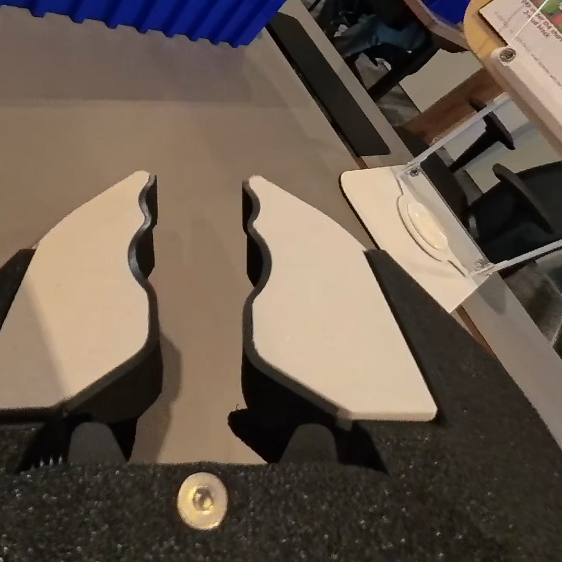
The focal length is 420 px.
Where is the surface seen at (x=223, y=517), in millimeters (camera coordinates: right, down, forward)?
(-7, 26, 53)

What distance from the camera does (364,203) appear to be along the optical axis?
0.446m

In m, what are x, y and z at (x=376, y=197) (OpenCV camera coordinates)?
(0.097, -0.098, 0.471)

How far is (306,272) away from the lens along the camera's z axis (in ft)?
0.297

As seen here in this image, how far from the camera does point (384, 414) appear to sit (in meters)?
0.070

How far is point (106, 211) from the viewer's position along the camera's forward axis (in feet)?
0.321

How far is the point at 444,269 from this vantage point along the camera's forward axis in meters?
0.497

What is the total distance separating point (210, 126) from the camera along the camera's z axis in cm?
33.0

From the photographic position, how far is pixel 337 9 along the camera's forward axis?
2.083m

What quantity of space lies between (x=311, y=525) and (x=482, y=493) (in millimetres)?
24

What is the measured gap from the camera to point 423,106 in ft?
12.294

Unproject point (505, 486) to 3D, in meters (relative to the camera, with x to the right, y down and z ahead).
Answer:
(0.027, 0.024, 0.065)

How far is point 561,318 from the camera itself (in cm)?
334.1
